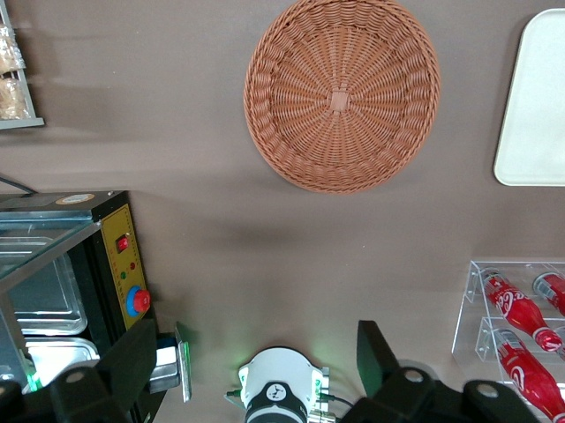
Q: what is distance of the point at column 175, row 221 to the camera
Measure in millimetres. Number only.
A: 662
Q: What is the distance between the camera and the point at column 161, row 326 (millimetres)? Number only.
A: 753
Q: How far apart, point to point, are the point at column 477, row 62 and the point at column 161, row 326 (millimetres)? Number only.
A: 782
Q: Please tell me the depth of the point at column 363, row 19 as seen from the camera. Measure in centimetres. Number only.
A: 50.7
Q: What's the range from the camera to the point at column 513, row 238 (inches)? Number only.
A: 24.8
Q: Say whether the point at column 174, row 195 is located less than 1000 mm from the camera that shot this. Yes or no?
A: yes
